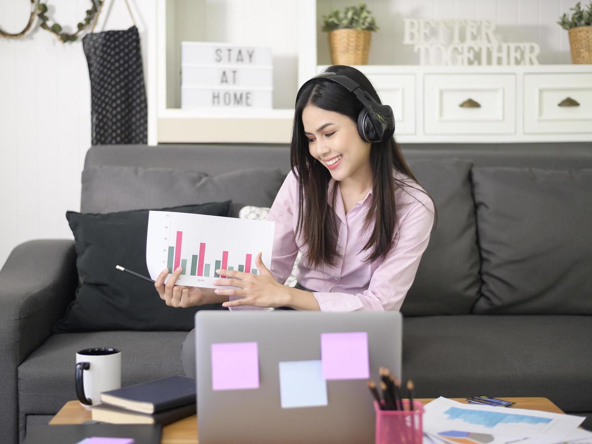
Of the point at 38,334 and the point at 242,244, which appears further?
the point at 38,334

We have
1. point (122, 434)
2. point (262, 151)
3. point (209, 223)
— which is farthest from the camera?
point (262, 151)

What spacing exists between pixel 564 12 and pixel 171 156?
1.79m

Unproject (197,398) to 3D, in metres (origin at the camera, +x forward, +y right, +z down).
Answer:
(0.84, -0.14, 0.25)

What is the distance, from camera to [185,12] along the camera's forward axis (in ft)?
8.48

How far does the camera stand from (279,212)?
1.55 m

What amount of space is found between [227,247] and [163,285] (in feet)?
0.58

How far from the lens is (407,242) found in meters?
1.41

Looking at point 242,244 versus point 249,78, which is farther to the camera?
point 249,78

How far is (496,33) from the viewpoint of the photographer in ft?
8.60

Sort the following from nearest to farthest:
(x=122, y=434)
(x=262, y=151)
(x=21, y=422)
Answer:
(x=122, y=434)
(x=21, y=422)
(x=262, y=151)

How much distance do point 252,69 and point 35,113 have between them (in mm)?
958

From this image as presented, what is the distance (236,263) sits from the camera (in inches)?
47.1

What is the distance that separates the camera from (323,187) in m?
1.54

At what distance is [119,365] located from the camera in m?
1.12

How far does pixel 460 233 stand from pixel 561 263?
1.04ft

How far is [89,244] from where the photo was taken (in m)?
1.78

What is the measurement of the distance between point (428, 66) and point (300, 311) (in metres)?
1.78

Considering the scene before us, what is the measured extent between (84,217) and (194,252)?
77 cm

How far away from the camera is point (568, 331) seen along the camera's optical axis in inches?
67.5

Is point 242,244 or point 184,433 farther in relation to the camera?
point 242,244

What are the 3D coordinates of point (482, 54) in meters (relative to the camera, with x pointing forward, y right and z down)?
(2.44, 0.75, -0.67)

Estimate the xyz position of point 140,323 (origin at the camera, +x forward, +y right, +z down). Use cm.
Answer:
(174, -44, 29)
